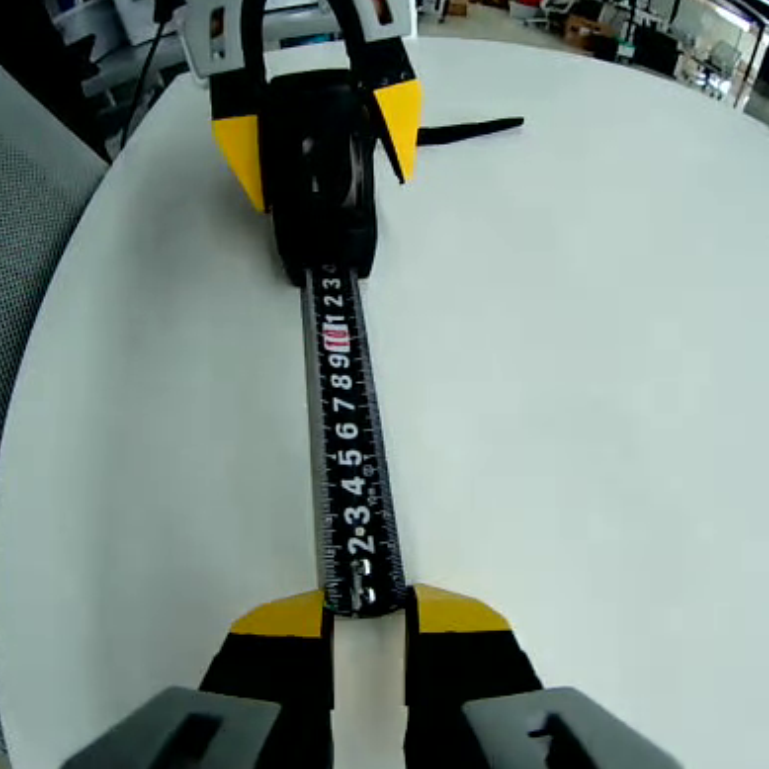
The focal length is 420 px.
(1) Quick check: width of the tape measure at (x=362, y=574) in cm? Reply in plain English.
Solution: Probably around 2.3 centimeters.
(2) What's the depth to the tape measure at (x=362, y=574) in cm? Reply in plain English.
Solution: Close to 11.6 centimeters.
